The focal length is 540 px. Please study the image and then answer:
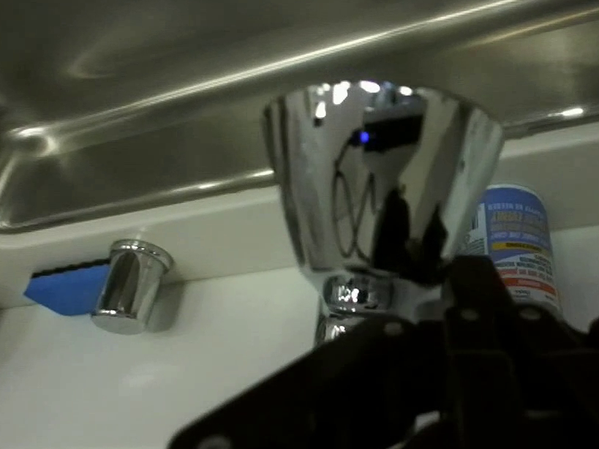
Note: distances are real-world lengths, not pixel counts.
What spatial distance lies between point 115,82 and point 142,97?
2.9 centimetres

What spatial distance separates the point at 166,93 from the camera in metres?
0.491

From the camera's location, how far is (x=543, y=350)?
10.6 cm

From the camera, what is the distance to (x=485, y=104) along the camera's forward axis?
0.349 m

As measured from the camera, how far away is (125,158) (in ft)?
1.622

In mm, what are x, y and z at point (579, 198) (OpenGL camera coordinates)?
(192, 18, -348)

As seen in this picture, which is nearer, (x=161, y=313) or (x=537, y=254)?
(x=537, y=254)

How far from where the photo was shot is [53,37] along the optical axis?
1.585 ft

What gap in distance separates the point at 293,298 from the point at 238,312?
0.168 ft

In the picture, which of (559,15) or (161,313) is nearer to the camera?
(559,15)

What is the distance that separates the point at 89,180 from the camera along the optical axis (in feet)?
1.646

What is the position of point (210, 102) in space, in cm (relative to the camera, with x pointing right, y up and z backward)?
(-7.4, 10.4, -47.0)

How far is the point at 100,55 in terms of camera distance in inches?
19.38

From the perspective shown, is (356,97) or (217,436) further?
(356,97)

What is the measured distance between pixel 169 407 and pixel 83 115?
0.280 metres

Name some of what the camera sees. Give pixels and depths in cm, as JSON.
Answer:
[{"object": "slim plastic bottle", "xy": [518, 242], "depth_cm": 32.2}]

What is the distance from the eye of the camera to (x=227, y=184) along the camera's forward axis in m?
0.426

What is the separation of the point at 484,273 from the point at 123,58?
1.407 feet
